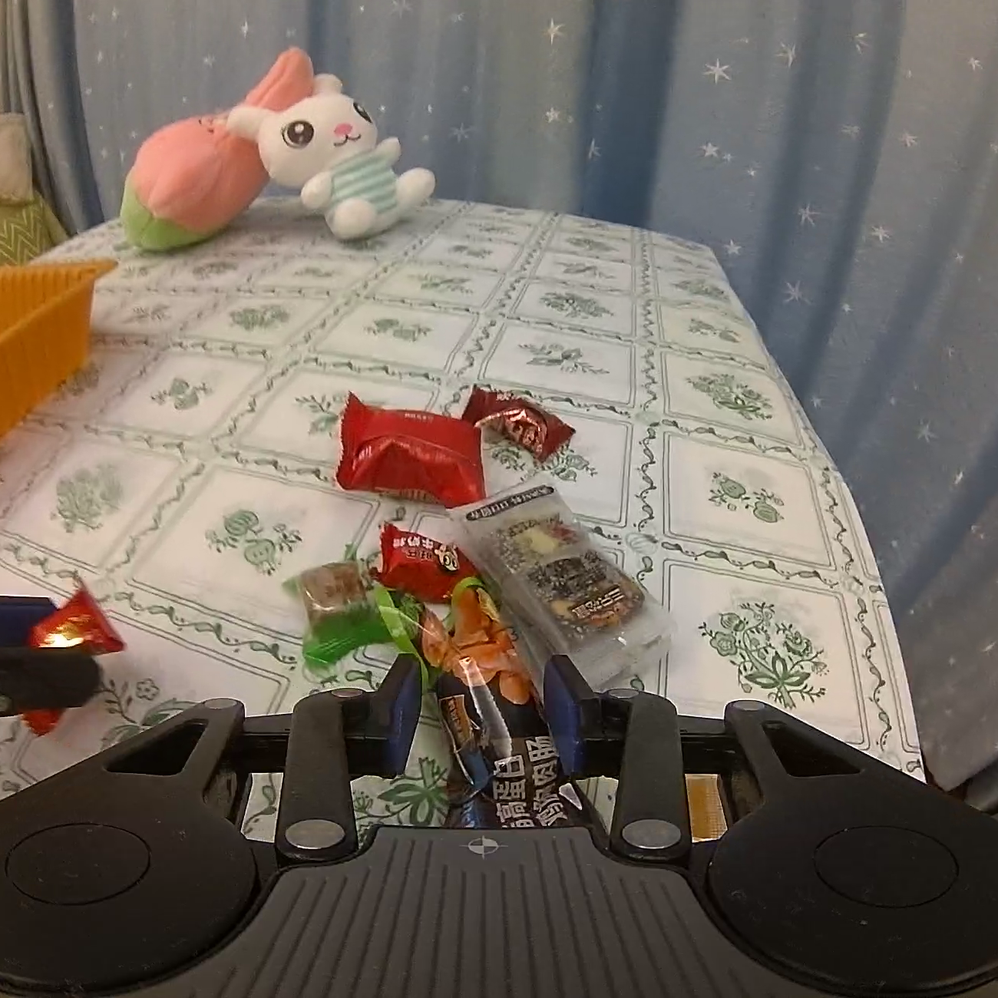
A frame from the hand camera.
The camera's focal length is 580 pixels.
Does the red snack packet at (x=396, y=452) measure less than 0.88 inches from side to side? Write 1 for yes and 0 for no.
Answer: 0
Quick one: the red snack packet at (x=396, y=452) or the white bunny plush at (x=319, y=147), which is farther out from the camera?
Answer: the white bunny plush
